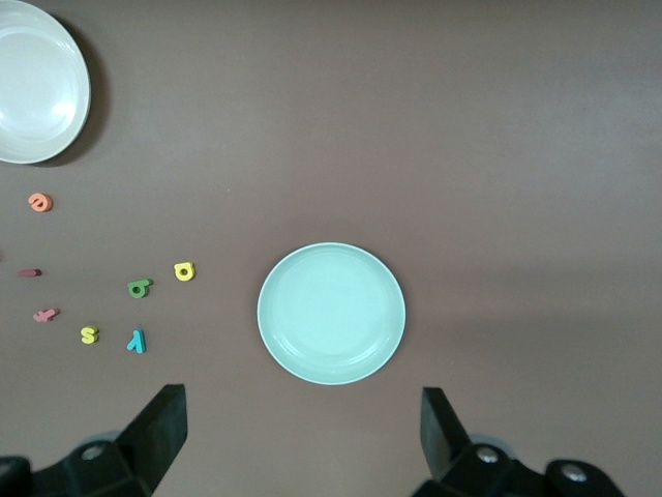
Where in the image can you see a cream-white plate?
37,83

Give a pixel on the tape, and its distance along the optical axis in cm.
Not visible.

I want to know how far the green plate near 332,313 is from the camera.
Approximately 55.6 centimeters.

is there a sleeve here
No.

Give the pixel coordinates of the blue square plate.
Not in the image.

